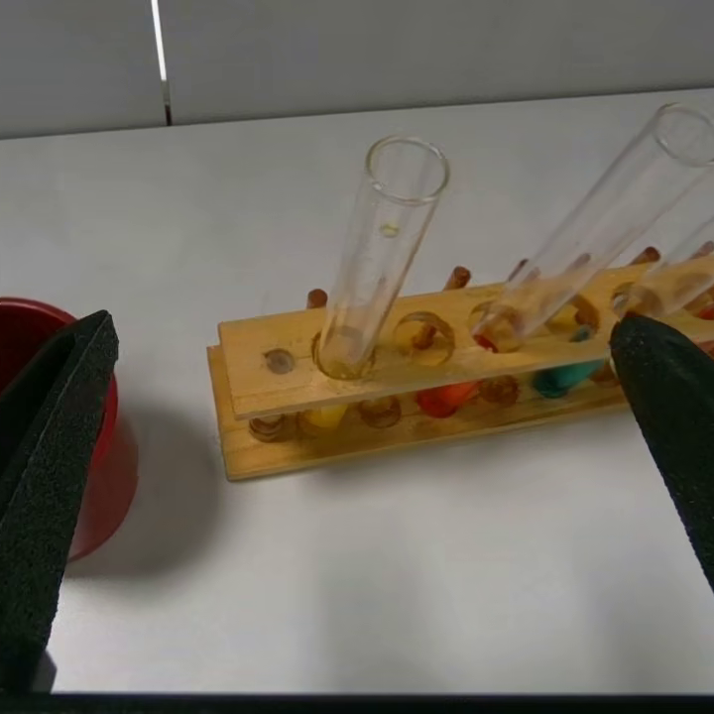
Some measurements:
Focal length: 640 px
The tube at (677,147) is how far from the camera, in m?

0.15 meters from the camera.

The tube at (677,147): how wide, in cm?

I'd say 2 centimeters.

